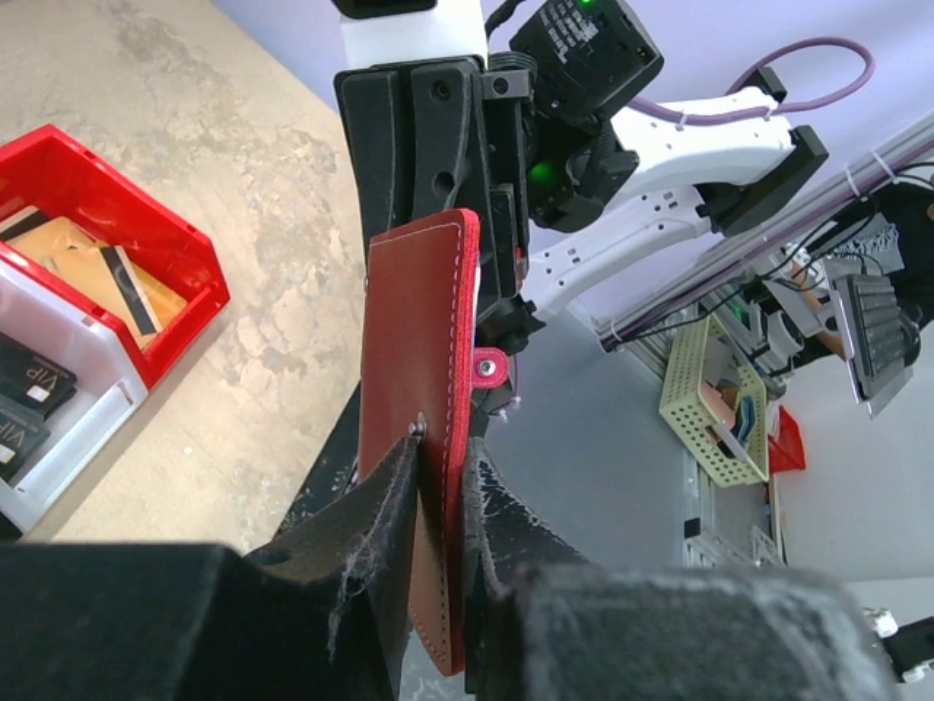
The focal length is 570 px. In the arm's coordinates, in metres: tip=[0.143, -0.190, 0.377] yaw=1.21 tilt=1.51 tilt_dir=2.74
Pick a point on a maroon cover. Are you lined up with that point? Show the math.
Maroon cover: pixel (425, 380)
Spot straight below the gripper: (132, 660)
Offset right in the image ~ -0.011 m, after correcting for the viewing angle (in raw pixels, the point is right of the landing spot)
Offset up in the image ~ 0.013 m
Image right, in the arm's axes = (cos(yaw), sin(yaw)) = (cos(1.21), sin(1.21)) = (0.353, 0.936)
Image up, in the arm's axes = (-sin(yaw), cos(yaw)) = (-0.936, 0.353)
Move = offset right * image right + offset up * image up = -0.011 * (0.353, 0.936) + 0.013 * (-0.936, 0.353) = (-0.016, -0.006) m
New position = tip + move = (0.143, -0.190) + (-0.016, -0.006) = (0.127, -0.196) m
Length of the move = sqrt((-0.016)**2 + (-0.006)**2) = 0.017 m
Lined up (within 0.02 m)? 0.017 < 0.02, so yes
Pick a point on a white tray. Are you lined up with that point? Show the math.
White tray: pixel (80, 416)
Spot straight below the gripper: (132, 660)
Offset right in the image ~ -0.088 m
Offset up in the image ~ 0.146 m
Image right, in the arm's axes = (cos(yaw), sin(yaw)) = (cos(1.21), sin(1.21)) = (0.353, 0.936)
Image up, in the arm's axes = (-sin(yaw), cos(yaw)) = (-0.936, 0.353)
Move = offset right * image right + offset up * image up = -0.088 * (0.353, 0.936) + 0.146 * (-0.936, 0.353) = (-0.168, -0.031) m
New position = tip + move = (0.143, -0.190) + (-0.168, -0.031) = (-0.025, -0.221) m
Length of the move = sqrt((-0.168)**2 + (-0.031)**2) = 0.171 m
Lined up (within 0.02 m)? 0.171 >= 0.02, so no
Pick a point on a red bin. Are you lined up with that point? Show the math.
Red bin: pixel (197, 279)
Spot straight below the gripper: (132, 660)
Offset right in the image ~ -0.054 m, after correcting for the viewing angle (in raw pixels, the point is right of the landing spot)
Offset up in the image ~ 0.284 m
Image right, in the arm's axes = (cos(yaw), sin(yaw)) = (cos(1.21), sin(1.21)) = (0.353, 0.936)
Image up, in the arm's axes = (-sin(yaw), cos(yaw)) = (-0.936, 0.353)
Move = offset right * image right + offset up * image up = -0.054 * (0.353, 0.936) + 0.284 * (-0.936, 0.353) = (-0.285, 0.050) m
New position = tip + move = (0.143, -0.190) + (-0.285, 0.050) = (-0.142, -0.140) m
Length of the move = sqrt((-0.285)**2 + 0.050**2) = 0.289 m
Lined up (within 0.02 m)? 0.289 >= 0.02, so no
